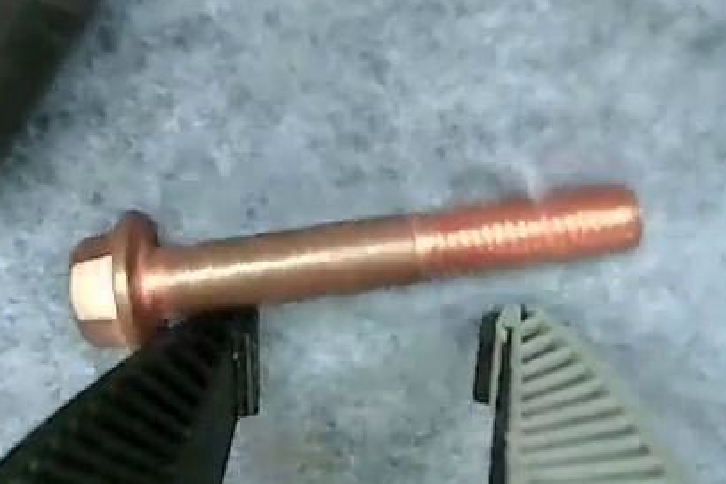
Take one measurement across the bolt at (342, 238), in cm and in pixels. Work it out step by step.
Physical span ≈ 8.3 cm
Opposite edges: (69, 293), (612, 185)
Span in the image = √((612 − 69)² + (293 − 185)²) = 554 px
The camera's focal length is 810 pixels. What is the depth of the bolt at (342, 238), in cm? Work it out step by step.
Depth = focal length × physical span ÷ span in the image = 810 × 8.3 ÷ 554 = 12.1 cm
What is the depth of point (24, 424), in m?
0.148
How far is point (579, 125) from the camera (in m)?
0.115
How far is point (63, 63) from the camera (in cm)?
10.6
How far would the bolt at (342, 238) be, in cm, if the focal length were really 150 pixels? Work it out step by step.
Depth = focal length × physical span ÷ span in the image = 150 × 8.3 ÷ 554 = 2.2 cm
